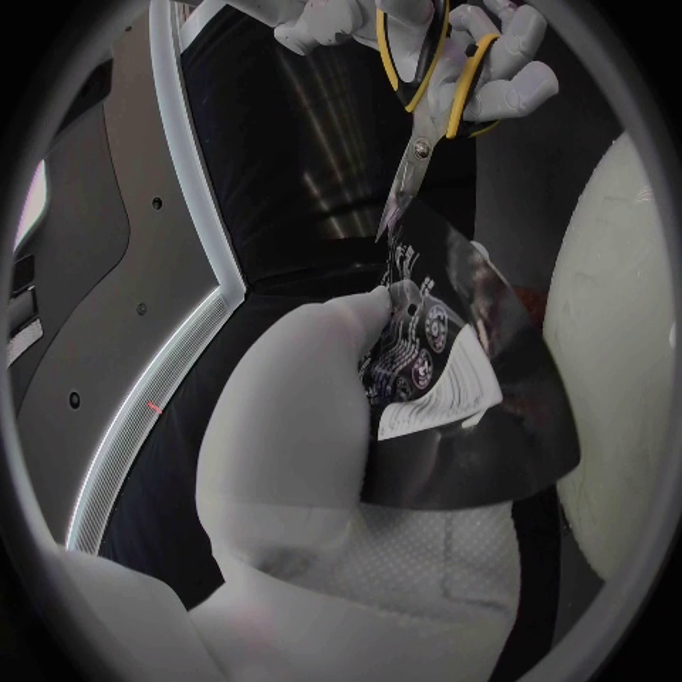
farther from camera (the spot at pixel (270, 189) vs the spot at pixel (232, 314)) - the spot at pixel (232, 314)
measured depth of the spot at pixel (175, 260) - 108.3 cm
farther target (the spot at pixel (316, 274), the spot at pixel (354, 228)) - the spot at pixel (316, 274)
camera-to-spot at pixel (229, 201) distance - 125.2 cm
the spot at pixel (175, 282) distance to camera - 112.4 cm
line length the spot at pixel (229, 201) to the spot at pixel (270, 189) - 43.4 cm
